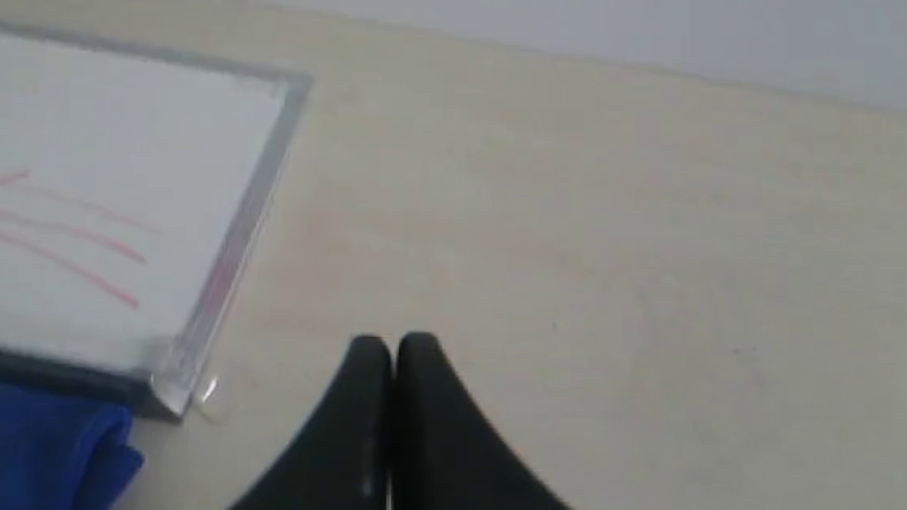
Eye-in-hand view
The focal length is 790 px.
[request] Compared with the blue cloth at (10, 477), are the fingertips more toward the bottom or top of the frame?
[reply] top
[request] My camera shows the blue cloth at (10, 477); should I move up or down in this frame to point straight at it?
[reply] down
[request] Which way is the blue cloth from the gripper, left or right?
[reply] left
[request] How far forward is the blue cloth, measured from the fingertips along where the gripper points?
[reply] about 6.7in
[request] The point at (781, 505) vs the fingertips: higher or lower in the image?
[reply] lower
